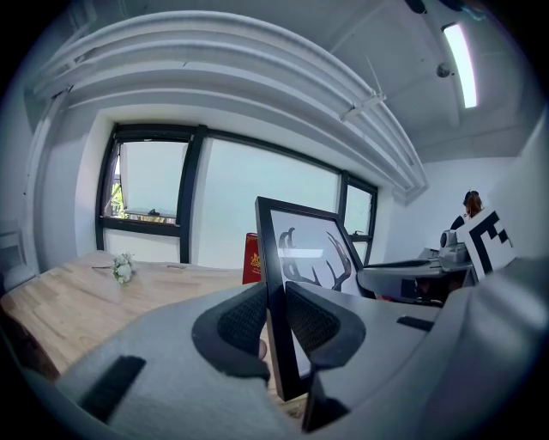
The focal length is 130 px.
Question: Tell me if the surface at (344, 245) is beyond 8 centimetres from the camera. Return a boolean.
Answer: true

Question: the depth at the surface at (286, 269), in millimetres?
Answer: 122 millimetres

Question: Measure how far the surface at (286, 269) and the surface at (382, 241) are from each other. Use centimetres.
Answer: 241.7 centimetres

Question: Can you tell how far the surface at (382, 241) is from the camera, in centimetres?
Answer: 175.7 centimetres

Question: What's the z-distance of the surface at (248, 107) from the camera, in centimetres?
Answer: 76.8 centimetres

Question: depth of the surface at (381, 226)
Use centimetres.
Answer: 179.1 centimetres

